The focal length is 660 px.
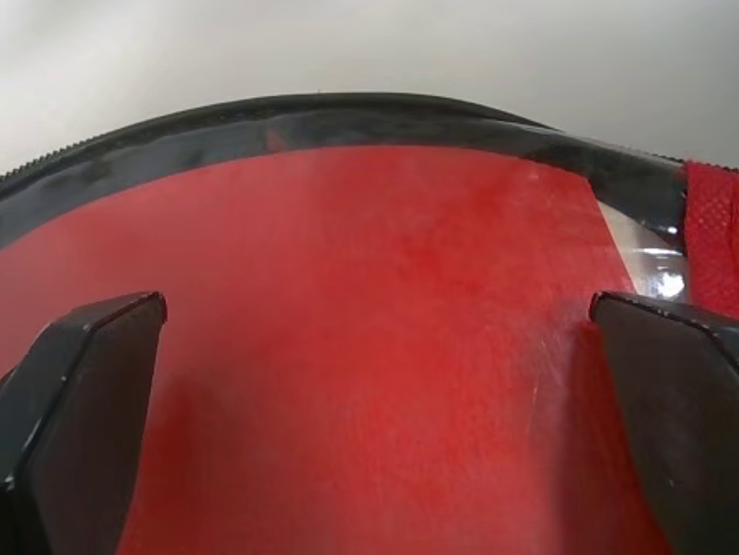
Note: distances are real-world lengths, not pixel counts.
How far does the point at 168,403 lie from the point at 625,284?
0.261 ft

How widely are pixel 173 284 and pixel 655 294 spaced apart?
0.09 meters

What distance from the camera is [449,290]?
114mm

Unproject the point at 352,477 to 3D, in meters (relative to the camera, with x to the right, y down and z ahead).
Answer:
(-0.003, 0.030, 0.098)

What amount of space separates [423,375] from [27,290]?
0.08 meters

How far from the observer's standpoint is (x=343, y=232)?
122mm

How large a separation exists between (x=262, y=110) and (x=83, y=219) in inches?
1.75

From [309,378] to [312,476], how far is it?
1.6 centimetres

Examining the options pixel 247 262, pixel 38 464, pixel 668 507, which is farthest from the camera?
pixel 247 262

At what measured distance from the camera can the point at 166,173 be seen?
0.439 feet

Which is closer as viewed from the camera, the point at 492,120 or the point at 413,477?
the point at 413,477

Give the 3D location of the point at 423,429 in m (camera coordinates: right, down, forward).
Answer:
(0.008, 0.024, 0.102)

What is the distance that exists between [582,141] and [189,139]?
0.268 feet

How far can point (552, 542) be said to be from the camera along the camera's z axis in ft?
0.31

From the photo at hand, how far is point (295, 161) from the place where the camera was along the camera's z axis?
13.2 cm

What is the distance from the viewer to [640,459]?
94 mm

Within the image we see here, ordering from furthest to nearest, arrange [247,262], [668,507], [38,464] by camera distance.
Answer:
[247,262] > [668,507] > [38,464]

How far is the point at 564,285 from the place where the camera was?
0.372 ft

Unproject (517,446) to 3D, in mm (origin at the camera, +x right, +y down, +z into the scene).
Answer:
(22, 26, 100)

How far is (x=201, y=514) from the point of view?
96 mm

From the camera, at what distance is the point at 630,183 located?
12.4 cm
